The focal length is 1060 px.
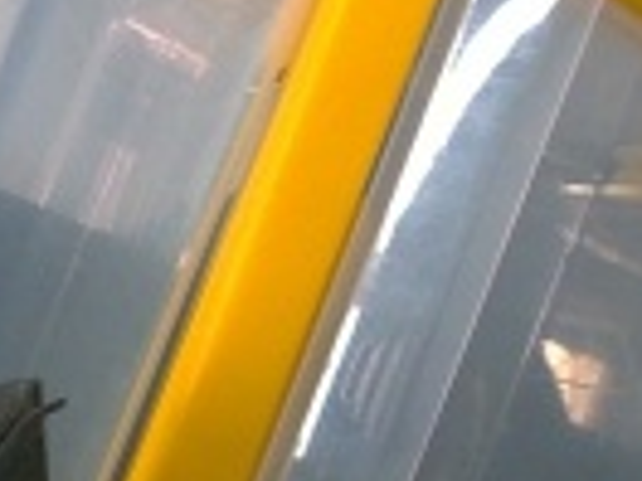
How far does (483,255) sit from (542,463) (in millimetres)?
38

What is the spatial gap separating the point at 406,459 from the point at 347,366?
1.3 centimetres

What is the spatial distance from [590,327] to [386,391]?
0.039m

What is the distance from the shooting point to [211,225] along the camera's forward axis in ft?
0.405

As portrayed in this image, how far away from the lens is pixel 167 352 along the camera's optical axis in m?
0.121

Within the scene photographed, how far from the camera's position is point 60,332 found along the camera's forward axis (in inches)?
4.74

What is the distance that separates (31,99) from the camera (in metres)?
0.120

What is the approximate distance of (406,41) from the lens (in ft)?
0.410

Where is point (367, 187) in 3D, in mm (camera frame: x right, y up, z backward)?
(5, 6, -124)

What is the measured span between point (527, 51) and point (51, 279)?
60 millimetres

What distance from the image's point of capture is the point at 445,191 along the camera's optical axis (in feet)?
0.402

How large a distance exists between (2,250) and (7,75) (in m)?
0.019

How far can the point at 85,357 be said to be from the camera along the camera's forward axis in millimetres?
121

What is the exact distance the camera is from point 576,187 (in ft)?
0.471

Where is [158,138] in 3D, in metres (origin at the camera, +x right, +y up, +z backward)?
(-0.019, 0.011, -0.124)

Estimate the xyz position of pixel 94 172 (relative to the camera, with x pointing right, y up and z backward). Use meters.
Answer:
(-0.026, 0.008, -0.122)

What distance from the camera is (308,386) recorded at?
121 mm
